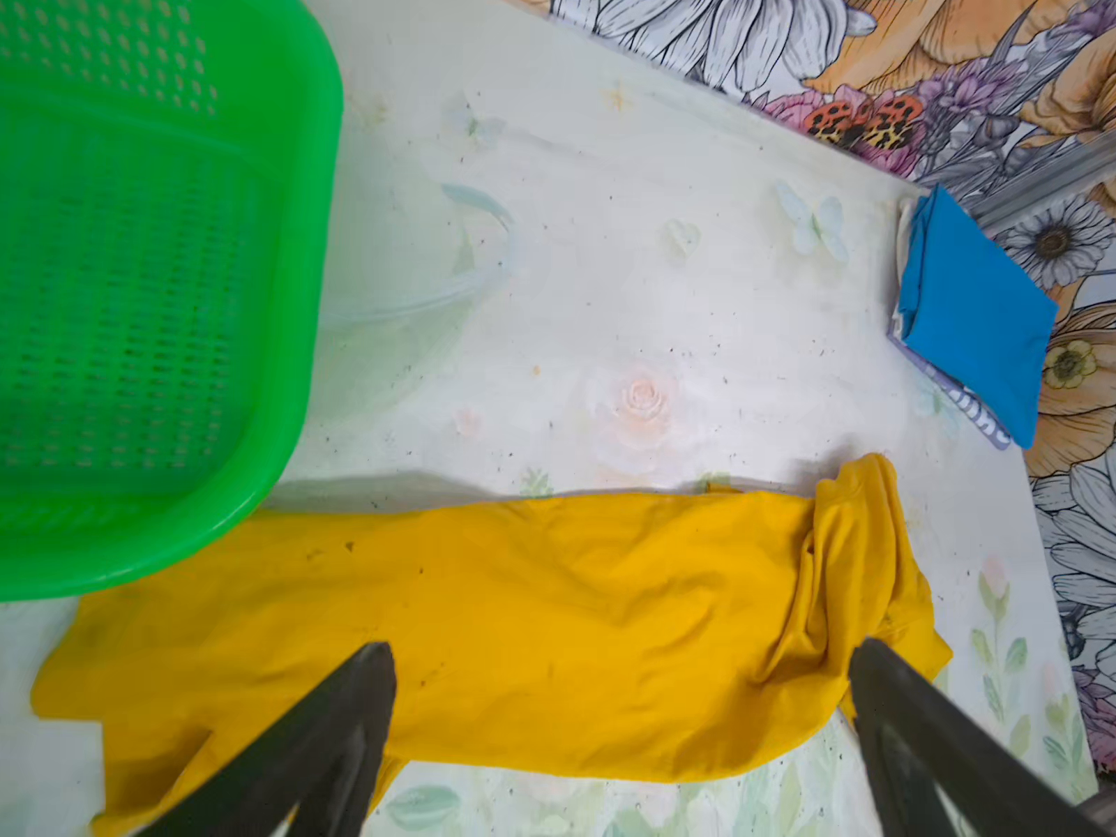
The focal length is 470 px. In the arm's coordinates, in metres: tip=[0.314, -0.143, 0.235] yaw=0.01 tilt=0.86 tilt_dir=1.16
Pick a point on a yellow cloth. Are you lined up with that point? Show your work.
Yellow cloth: at (611, 635)
Spot straight below the gripper: (468, 602)
Error right in the picture ≈ 0.096 m
Error up in the picture ≈ -0.024 m
Picture right, in the arm's axes = (cos(yaw), sin(yaw)) = (cos(0.01), sin(0.01)) = (1.000, 0.010)
Picture up, in the arm's axes = (-sin(yaw), cos(yaw)) = (-0.010, 1.000)
Move = error right · picture right + error up · picture up = 0.096 · (1.000, 0.010) + (-0.024) · (-0.010, 1.000) = (0.096, -0.023) m
Target = tip + move = (0.314, -0.143) + (0.096, -0.023) = (0.410, -0.166) m
Length of the move = √(0.096² + (-0.023)²) = 0.099 m
Lined up (within 0.02 m)? 0.099 ≥ 0.02, so no
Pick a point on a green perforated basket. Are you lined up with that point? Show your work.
Green perforated basket: at (155, 114)
Spot straight below the gripper: (468, 602)
Error right in the picture ≈ -0.189 m
Error up in the picture ≈ 0.244 m
Picture right, in the arm's axes = (cos(yaw), sin(yaw)) = (cos(0.01), sin(0.01)) = (1.000, 0.010)
Picture up, in the arm's axes = (-sin(yaw), cos(yaw)) = (-0.010, 1.000)
Move = error right · picture right + error up · picture up = -0.189 · (1.000, 0.010) + 0.244 · (-0.010, 1.000) = (-0.191, 0.242) m
Target = tip + move = (0.314, -0.143) + (-0.191, 0.242) = (0.123, 0.099) m
Length of the move = √((-0.191)² + 0.242²) = 0.308 m
Lined up (within 0.02 m)? 0.308 ≥ 0.02, so no
